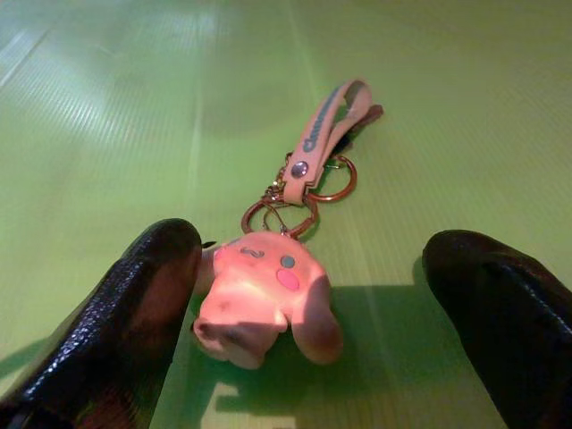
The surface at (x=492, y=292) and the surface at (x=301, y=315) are 4 cm apart.
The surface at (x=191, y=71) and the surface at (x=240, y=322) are 17 cm apart.
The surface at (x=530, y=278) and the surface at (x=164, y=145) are 15 cm apart.
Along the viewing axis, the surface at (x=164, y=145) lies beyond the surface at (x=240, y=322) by 9 cm.
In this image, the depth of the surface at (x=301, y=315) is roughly 9 cm.
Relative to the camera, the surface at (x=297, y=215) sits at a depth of 13 cm.
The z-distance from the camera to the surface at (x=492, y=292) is 7 cm.
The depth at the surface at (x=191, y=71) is 22 cm.
